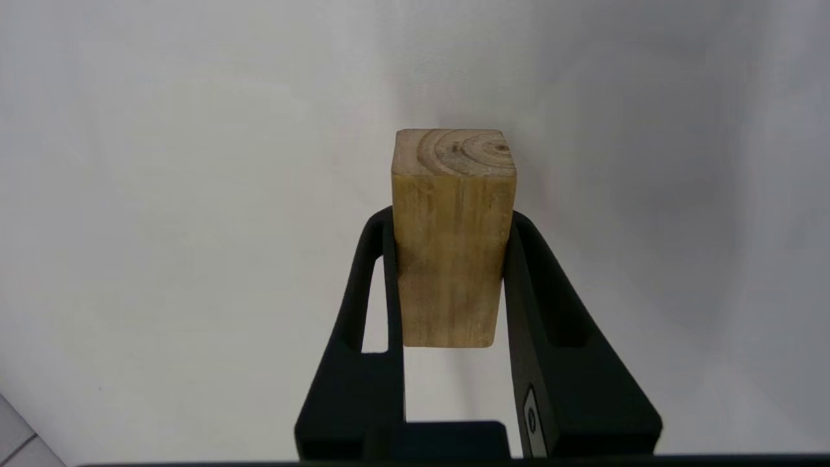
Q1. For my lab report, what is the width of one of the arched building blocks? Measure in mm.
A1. Something like 29 mm.

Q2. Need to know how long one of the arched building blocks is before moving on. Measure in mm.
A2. 64 mm.

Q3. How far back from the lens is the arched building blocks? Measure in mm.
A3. That's 108 mm.

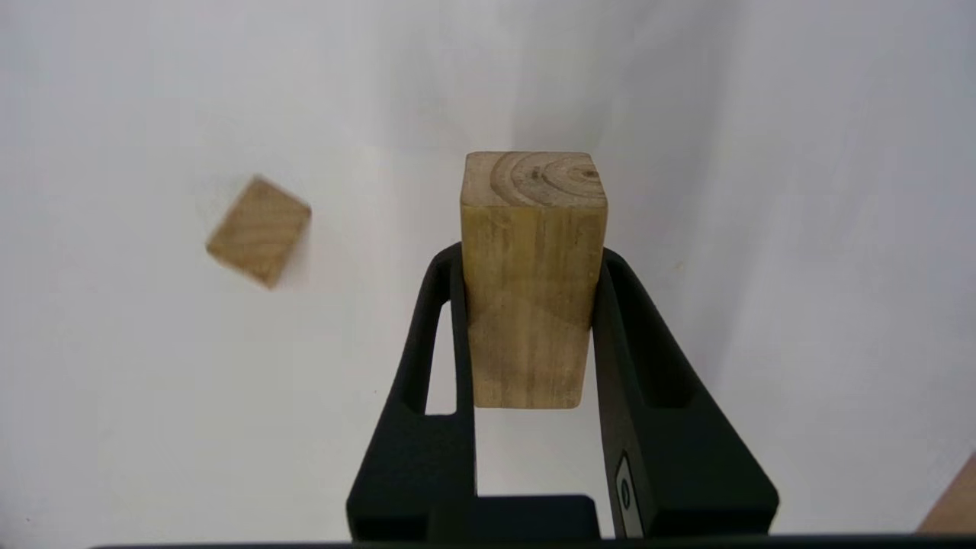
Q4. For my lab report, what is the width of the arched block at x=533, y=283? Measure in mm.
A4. Something like 29 mm.

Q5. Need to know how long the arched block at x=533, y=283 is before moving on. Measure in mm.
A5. 65 mm.

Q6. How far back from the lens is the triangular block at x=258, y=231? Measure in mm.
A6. That's 189 mm.

